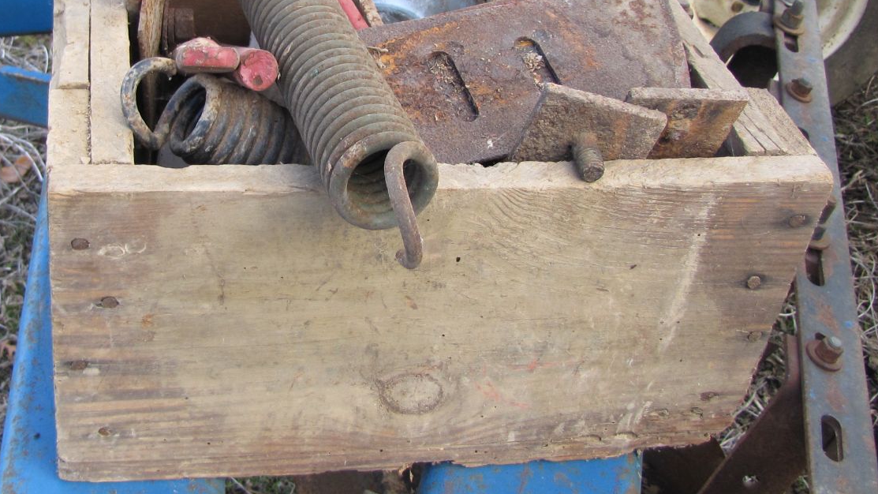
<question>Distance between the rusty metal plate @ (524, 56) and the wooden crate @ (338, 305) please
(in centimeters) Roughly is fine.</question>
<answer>Roughly 20 cm in a straight line.</answer>
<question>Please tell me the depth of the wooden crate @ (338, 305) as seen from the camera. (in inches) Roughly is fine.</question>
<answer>I'd estimate 33 in.</answer>
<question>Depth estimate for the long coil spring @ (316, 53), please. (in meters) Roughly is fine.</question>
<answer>That's 0.79 m.</answer>
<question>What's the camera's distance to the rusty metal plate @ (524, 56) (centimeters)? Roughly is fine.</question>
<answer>It's roughly 89 cm from the lens.</answer>
